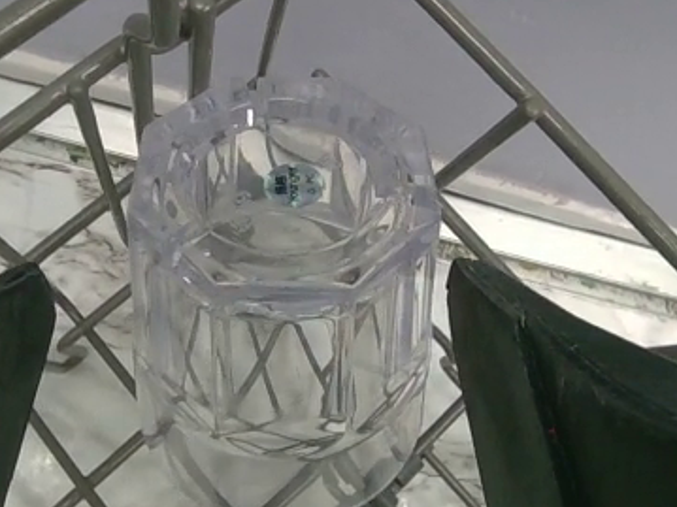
<question>checking depth order, the surface at <429, 53> or the surface at <16, 12> nearer the camera?</question>
<answer>The surface at <16, 12>.</answer>
<question>Please verify whether the lens is less than 7 centimetres from the surface at <389, 262>. Yes or no?</question>
<answer>No.</answer>
<question>If you measured straight from the surface at <16, 12> to the surface at <338, 206> with a ruler, what would you get? Round it. Say it as you would aloud.</question>
<answer>Seven centimetres.</answer>
<question>Tell me the distance from the camera to the surface at <338, 206>. Round it. Say it as you would aloud.</question>
<answer>Fourteen centimetres.</answer>
<question>I need the actual distance from the surface at <389, 262> to the surface at <429, 53>, not the on-screen one. Round it. Say it as you would aloud.</question>
<answer>Thirteen centimetres.</answer>
<question>Checking: how far is the surface at <634, 61> from my camera right now? Round it. Say it as you would aloud.</question>
<answer>Twenty-two centimetres.</answer>
<question>Camera-to-surface at <506, 179> range? Round it. Say it as you would aloud.</question>
<answer>Thirty-two centimetres.</answer>
